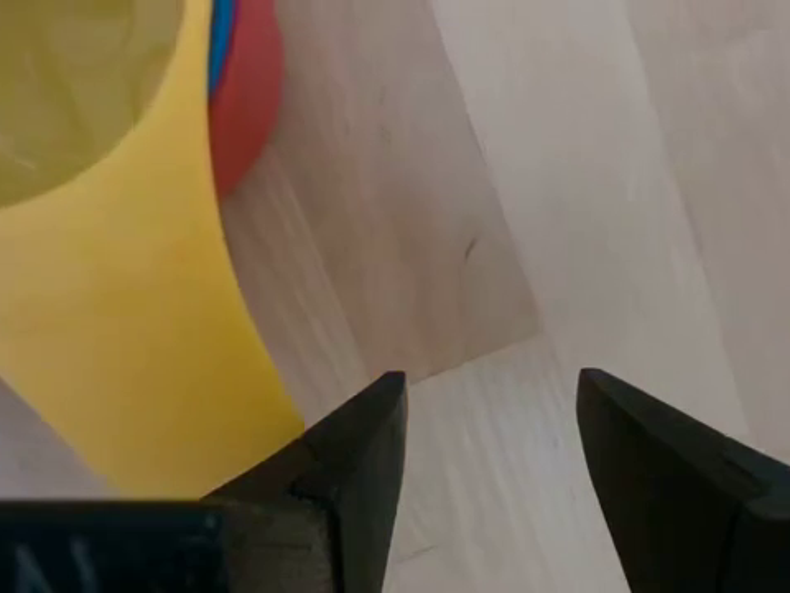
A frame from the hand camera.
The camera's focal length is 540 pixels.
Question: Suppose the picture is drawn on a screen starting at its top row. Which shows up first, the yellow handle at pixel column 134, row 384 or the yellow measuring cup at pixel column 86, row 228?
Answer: the yellow measuring cup

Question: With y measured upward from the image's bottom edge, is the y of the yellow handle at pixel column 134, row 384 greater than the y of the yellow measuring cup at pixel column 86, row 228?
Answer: no

